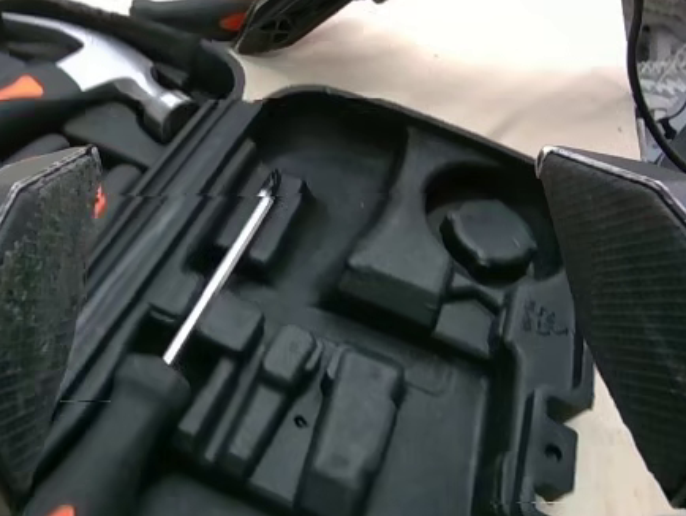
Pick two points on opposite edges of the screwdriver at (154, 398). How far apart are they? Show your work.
Actual span ≈ 2.2 cm
Edges: (116, 372), (178, 415)
Span in the image = √((178 − 116)² + (415 − 372)²) = 75 px
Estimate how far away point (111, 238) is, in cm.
20.8
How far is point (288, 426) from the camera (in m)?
0.189
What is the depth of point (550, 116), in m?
0.361
